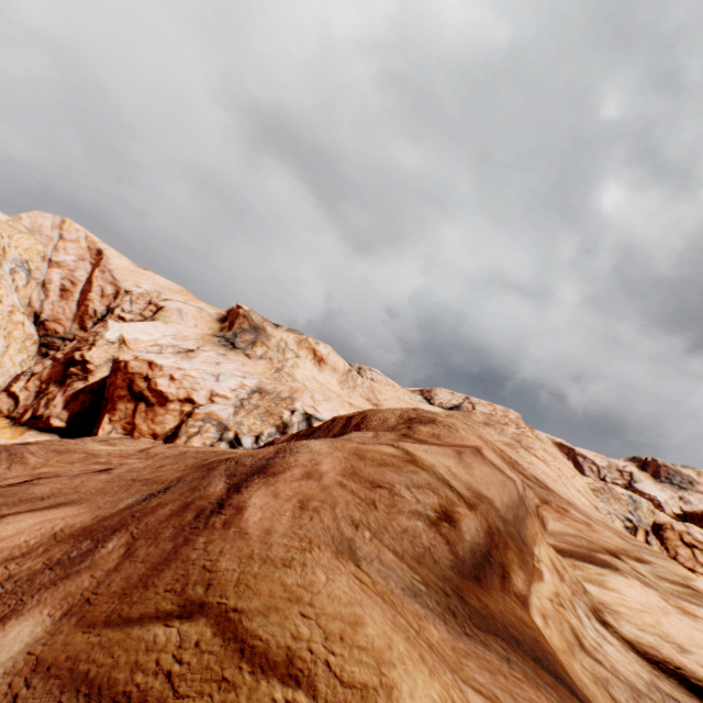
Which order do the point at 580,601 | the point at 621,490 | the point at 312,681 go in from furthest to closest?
1. the point at 621,490
2. the point at 580,601
3. the point at 312,681

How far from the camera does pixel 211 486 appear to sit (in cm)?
468

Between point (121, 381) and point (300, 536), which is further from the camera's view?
point (121, 381)

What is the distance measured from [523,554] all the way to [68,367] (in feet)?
103

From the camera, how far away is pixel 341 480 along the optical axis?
15.9 ft

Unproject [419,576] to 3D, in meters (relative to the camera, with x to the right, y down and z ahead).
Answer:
(0.69, 2.31, 3.61)

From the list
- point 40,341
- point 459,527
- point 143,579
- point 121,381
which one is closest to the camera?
point 143,579

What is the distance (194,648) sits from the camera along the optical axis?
227 centimetres

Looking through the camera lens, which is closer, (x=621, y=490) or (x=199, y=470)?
(x=199, y=470)

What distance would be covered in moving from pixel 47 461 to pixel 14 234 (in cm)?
4142

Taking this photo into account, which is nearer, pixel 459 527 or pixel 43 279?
pixel 459 527

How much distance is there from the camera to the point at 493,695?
2.36 meters

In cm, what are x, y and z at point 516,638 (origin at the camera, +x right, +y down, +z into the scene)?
(157, 272, 333)

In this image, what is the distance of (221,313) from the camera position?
40781mm

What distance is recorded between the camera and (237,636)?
90.0 inches

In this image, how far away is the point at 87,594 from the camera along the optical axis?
3166mm

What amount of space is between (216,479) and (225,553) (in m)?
1.91

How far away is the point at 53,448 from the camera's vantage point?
309 inches

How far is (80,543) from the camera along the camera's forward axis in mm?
3828

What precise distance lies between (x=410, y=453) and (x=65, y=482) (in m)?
5.46

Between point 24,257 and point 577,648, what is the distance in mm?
48920

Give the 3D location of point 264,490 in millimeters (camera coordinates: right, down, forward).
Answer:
(-1063, 1691, 4277)

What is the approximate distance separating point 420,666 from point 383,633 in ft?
0.88
